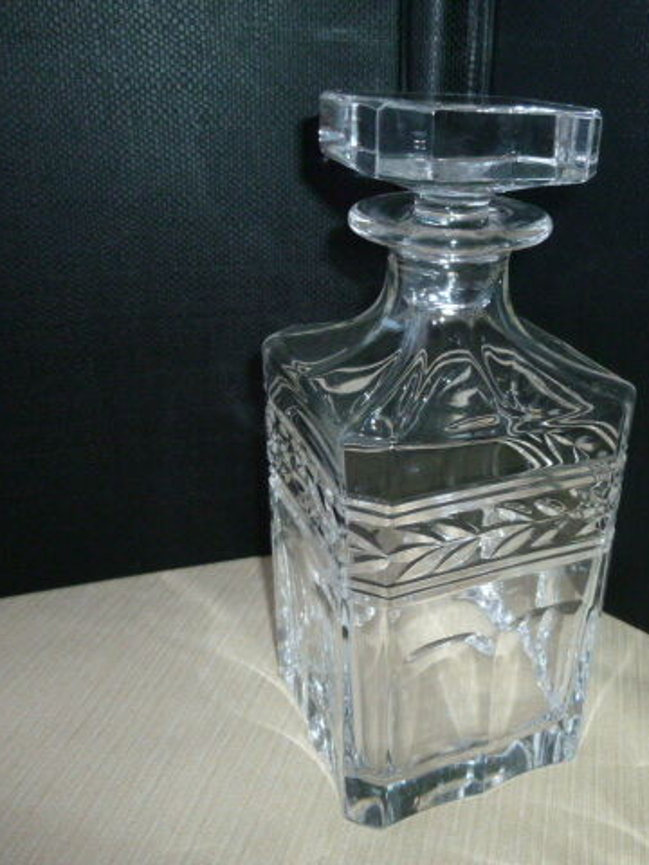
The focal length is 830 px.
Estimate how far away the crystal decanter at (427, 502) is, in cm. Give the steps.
Endpoints: (409, 96), (409, 818)
Actual span: about 25.1 cm
Apparent span = 818 - 96 = 722 px
Distance from the camera = focal length * actual span / apparent span = 830 * 25.1 / 722 = 28.9 cm
